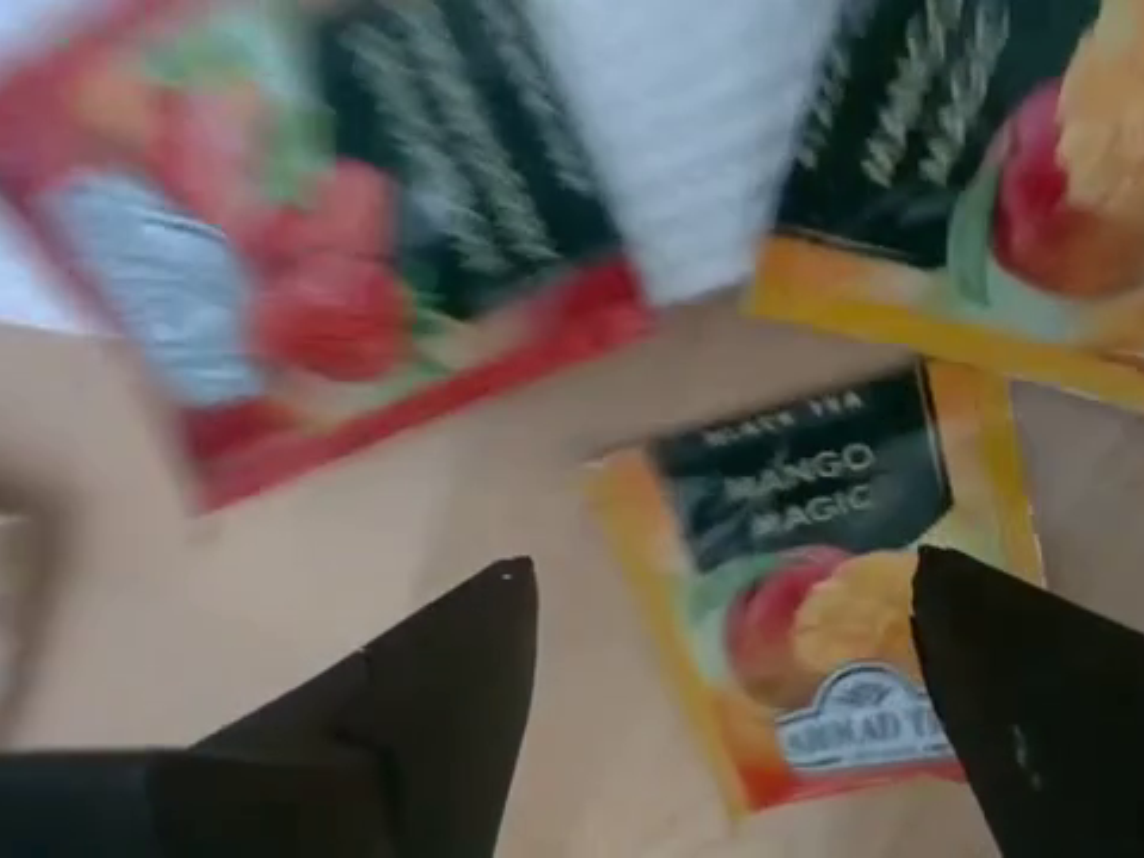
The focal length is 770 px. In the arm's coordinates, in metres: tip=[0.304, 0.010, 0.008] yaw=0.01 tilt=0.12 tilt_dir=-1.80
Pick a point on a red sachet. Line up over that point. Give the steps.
Red sachet: at (287, 239)
Spot straight below the gripper: (715, 538)
Offset right in the image ≈ -0.054 m
Offset up in the image ≈ 0.047 m
Image right, in the arm's axes = (cos(yaw), sin(yaw)) = (cos(0.01), sin(0.01)) = (1.000, 0.010)
Image up, in the arm's axes = (-sin(yaw), cos(yaw)) = (-0.010, 1.000)
Move = offset right × image right + offset up × image up = -0.054 × (1.000, 0.010) + 0.047 × (-0.010, 1.000) = (-0.054, 0.046) m
Target = tip + move = (0.304, 0.010) + (-0.054, 0.046) = (0.250, 0.056) m
Length of the move = √((-0.054)² + 0.046²) = 0.071 m
Lined up to begin with (within 0.02 m)? 0.071 ≥ 0.02, so no
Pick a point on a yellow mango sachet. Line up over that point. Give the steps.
Yellow mango sachet: at (832, 573)
Spot straight below the gripper: (715, 538)
Offset right in the image ≈ 0.019 m
Offset up in the image ≈ -0.006 m
Image right, in the arm's axes = (cos(yaw), sin(yaw)) = (cos(0.01), sin(0.01)) = (1.000, 0.010)
Image up, in the arm's axes = (-sin(yaw), cos(yaw)) = (-0.010, 1.000)
Move = offset right × image right + offset up × image up = 0.019 × (1.000, 0.010) + (-0.006) × (-0.010, 1.000) = (0.019, -0.006) m
Target = tip + move = (0.304, 0.010) + (0.019, -0.006) = (0.323, 0.004) m
Length of the move = √(0.019² + (-0.006)²) = 0.01992 m
Lined up to begin with (within 0.02 m)? 0.01992 < 0.02, so yes
